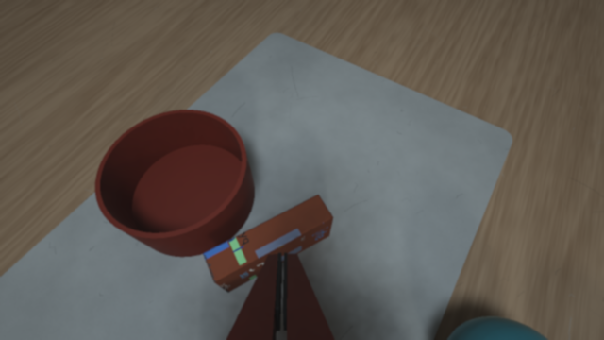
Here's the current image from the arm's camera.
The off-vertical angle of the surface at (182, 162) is 90°.
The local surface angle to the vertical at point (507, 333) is 42°.
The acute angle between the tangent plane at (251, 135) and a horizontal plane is 0°.
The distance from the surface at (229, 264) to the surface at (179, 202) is 3.5 inches.
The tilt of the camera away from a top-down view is 30°.
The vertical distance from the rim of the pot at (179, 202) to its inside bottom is 1.7 inches.
